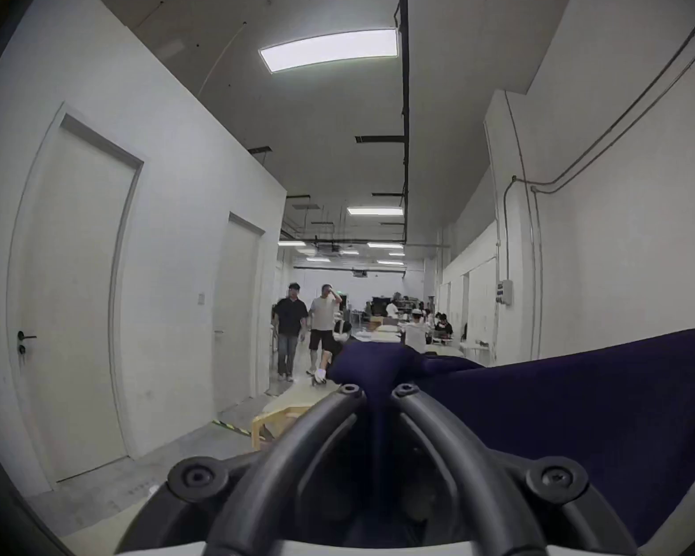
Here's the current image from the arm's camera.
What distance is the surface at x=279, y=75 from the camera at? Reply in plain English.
I'd estimate 3.52 m.

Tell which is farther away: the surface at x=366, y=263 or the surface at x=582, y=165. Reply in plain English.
The farther one is the surface at x=366, y=263.

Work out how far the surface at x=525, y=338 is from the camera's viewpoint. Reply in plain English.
Approximately 2.79 m.

